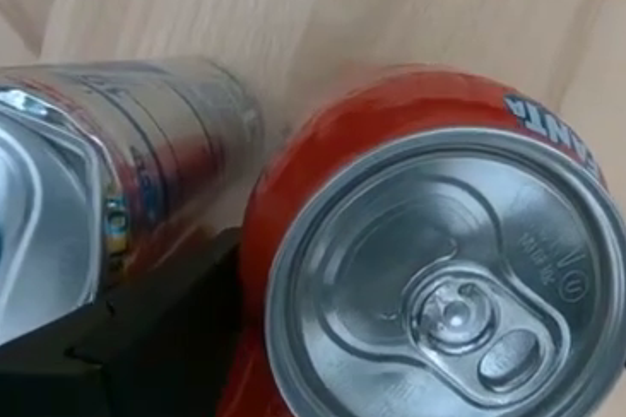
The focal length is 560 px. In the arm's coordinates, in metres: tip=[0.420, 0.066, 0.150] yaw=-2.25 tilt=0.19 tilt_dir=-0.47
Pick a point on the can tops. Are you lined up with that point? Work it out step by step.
Can tops: pixel (448, 293)
Spot straight below the gripper: (430, 245)
Error right in the picture ≈ 0.002 m
Error up in the picture ≈ 0.001 m
Picture right, in the arm's axes = (cos(yaw), sin(yaw)) = (cos(-2.25), sin(-2.25)) = (-0.628, -0.778)
Picture up, in the arm's axes = (-sin(yaw), cos(yaw)) = (0.778, -0.628)
Move = error right × picture right + error up × picture up = 0.002 × (-0.628, -0.778) + 0.001 × (0.778, -0.628) = (0.000, -0.002) m
Goal = tip + move = (0.420, 0.066) + (0.000, -0.002) = (0.420, 0.064) m
Length of the move = √(0.000² + (-0.002)²) = 0.002 m
Lined up (within 0.02 m)? 0.002 < 0.02, so yes
